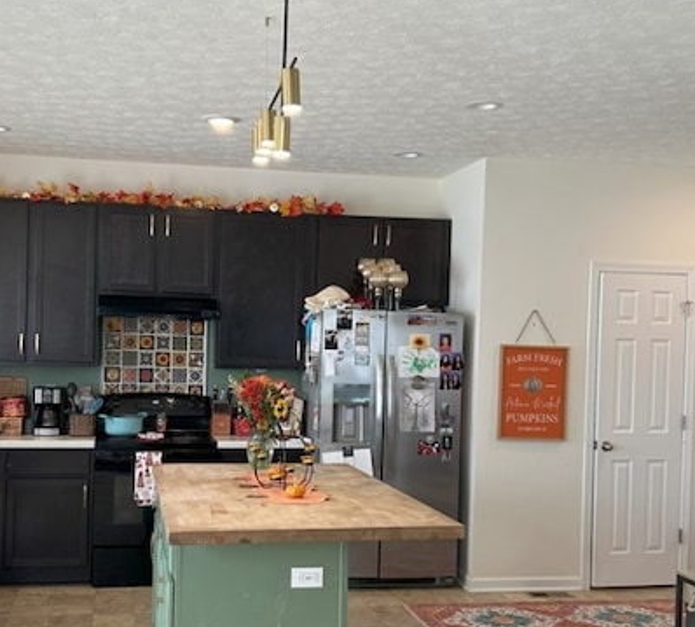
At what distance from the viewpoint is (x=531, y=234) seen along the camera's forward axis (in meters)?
5.67

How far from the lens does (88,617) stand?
458 centimetres

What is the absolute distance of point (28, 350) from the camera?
17.9 ft

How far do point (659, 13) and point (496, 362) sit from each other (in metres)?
2.70

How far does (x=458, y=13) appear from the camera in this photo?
3.27 metres

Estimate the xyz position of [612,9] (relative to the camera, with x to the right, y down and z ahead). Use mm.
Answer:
(918, -1059, 3233)

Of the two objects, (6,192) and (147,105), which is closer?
(147,105)

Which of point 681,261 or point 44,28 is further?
point 681,261

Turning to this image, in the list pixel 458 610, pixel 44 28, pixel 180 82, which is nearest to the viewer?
pixel 44 28

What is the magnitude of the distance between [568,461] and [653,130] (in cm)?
207

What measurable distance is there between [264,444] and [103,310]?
2368 millimetres

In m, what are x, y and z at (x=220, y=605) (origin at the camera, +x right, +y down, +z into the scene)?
(-0.43, 1.00, 2.89)

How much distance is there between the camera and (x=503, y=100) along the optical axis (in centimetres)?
438

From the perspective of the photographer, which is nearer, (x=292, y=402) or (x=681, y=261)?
(x=292, y=402)

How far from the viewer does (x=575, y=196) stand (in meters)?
5.74

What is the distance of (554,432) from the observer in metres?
5.62

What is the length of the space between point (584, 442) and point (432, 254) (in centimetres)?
159

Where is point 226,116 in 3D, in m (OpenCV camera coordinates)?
(-0.65, -1.04, 4.65)

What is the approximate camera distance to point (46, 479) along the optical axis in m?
5.16

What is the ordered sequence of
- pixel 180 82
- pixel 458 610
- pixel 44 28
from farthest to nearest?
pixel 458 610 > pixel 180 82 > pixel 44 28

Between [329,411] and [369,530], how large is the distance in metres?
2.67

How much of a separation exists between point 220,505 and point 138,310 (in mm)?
2708

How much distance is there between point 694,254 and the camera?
5.94 meters
